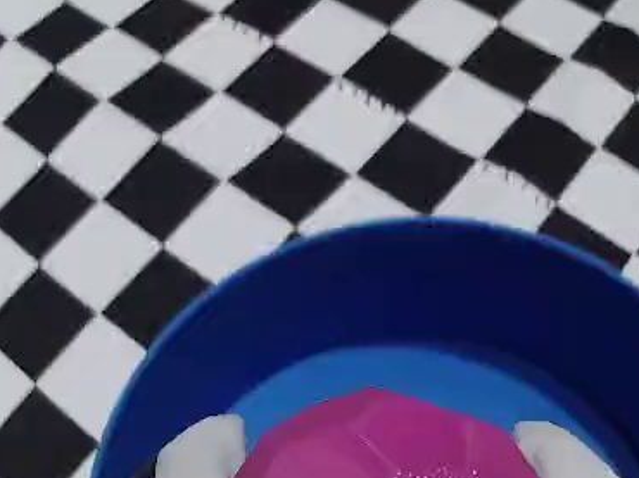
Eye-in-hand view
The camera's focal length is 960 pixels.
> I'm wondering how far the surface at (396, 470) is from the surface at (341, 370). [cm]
about 9.4 cm
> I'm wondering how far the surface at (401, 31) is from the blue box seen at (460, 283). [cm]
about 9.2 cm
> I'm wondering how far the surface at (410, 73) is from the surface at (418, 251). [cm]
about 8.0 cm
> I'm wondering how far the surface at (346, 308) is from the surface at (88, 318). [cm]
about 5.6 cm
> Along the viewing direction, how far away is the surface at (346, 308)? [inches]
about 6.7 in
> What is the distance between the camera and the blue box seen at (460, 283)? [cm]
about 16.3 cm
